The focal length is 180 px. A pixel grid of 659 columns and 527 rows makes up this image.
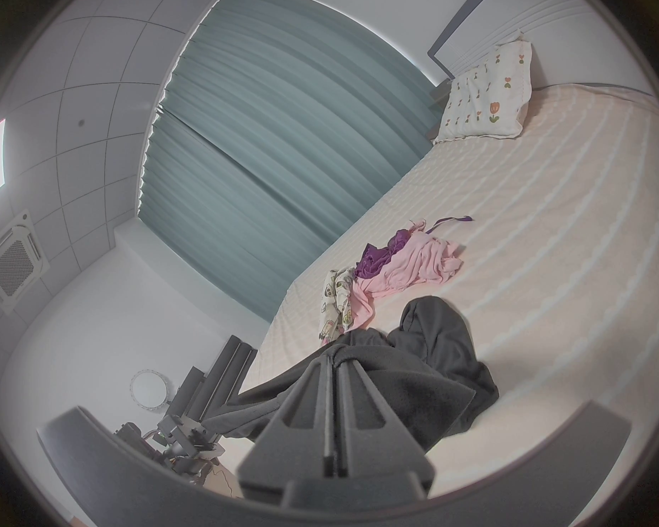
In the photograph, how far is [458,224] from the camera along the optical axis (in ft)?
1.360

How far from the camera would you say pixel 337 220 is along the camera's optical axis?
166.3cm

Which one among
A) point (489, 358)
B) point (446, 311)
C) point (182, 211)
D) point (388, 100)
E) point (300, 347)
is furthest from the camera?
point (182, 211)

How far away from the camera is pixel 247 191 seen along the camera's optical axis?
5.351 feet

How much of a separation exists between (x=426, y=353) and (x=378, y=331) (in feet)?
0.496

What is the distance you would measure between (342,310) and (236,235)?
1840 mm

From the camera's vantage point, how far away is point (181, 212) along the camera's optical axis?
1.863 meters

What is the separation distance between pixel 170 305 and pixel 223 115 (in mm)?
2384

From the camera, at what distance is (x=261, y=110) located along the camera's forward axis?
1215mm

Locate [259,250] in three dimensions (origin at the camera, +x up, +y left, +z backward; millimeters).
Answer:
(145, 774, -1979)

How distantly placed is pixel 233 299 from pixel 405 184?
2668mm

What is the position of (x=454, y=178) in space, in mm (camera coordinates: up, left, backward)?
(307, -450, -552)

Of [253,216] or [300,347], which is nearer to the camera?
[300,347]

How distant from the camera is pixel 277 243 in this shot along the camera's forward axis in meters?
1.896

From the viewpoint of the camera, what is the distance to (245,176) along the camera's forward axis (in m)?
1.544

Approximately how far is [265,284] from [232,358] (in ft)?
3.569

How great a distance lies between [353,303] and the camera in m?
0.524

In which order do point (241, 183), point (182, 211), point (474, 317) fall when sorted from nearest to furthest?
1. point (474, 317)
2. point (241, 183)
3. point (182, 211)

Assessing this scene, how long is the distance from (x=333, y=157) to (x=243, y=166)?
0.840 metres

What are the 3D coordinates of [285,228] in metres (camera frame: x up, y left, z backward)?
(0.347, 0.434, -1.782)

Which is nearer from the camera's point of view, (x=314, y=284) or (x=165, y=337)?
(x=314, y=284)

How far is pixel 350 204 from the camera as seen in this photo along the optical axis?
1569 mm

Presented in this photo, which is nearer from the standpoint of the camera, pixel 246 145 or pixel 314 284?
pixel 314 284
